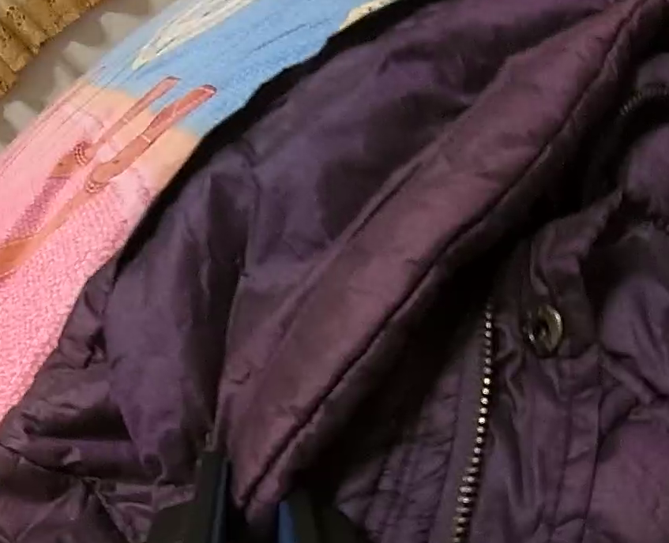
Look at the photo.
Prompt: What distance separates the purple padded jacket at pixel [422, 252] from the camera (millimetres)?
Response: 106 mm

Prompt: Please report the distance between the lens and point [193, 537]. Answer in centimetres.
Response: 7.6 cm

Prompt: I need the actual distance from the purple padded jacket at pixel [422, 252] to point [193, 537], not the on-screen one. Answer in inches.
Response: 3.0 in

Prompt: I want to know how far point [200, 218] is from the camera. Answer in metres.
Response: 0.151 m

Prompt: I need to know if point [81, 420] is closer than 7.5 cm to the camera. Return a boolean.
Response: false

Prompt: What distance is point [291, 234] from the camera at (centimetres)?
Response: 14.1 cm

